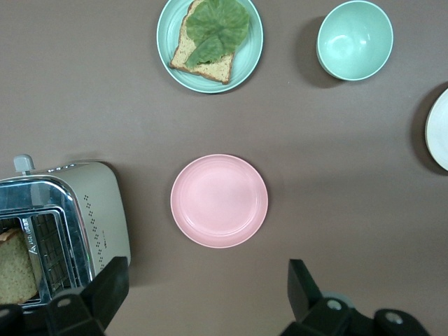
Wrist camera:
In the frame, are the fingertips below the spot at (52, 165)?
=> yes
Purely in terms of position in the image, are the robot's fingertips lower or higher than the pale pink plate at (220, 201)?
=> lower
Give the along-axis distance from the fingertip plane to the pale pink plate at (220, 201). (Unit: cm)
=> 40.4cm
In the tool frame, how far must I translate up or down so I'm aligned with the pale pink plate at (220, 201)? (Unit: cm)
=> 3.8cm down
